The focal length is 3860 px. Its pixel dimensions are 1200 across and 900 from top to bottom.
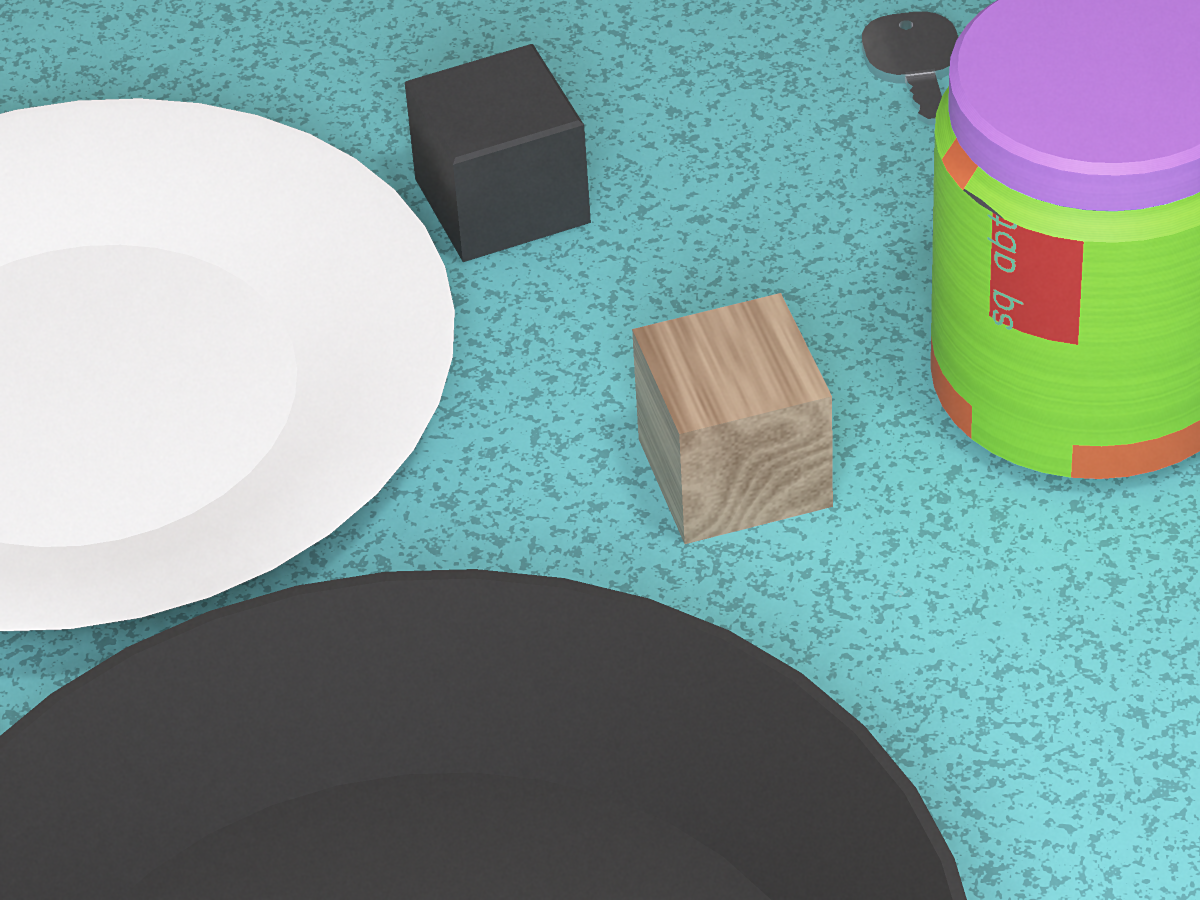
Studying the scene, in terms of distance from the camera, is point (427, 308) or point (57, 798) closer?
point (57, 798)

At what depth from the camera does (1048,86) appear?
0.911m

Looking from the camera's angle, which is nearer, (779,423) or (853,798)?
(853,798)

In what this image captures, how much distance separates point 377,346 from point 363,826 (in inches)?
5.97

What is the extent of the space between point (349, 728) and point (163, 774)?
45mm

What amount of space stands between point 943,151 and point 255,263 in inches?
8.01

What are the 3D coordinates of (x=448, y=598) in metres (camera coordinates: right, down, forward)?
(-0.035, 0.034, 0.893)

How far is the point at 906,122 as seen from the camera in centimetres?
106.5

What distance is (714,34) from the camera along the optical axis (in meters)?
1.096

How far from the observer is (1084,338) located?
36.39 inches

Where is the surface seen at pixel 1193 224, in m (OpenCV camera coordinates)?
(0.139, -0.053, 0.904)

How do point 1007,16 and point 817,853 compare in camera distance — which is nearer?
point 817,853

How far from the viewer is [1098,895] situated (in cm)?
87.5

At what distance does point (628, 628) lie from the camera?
88.5cm

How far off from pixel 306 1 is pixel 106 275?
0.127 m

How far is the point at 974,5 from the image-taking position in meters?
1.099

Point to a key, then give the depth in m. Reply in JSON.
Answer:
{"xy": [911, 55], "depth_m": 1.080}

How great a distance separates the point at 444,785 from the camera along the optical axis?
0.901m
